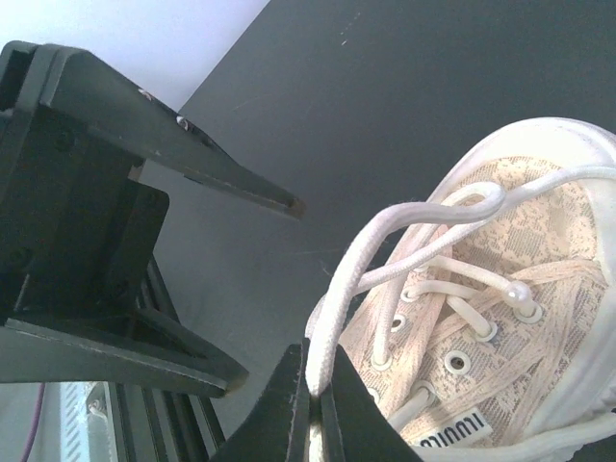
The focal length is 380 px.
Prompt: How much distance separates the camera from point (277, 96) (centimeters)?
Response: 42.5 cm

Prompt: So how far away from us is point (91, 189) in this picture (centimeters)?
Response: 13.5 cm

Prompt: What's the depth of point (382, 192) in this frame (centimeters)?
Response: 26.3 cm

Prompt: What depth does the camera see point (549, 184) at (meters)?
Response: 0.142 m

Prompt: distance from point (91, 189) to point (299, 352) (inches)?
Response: 4.0 in

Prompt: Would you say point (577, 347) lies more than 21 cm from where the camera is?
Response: no

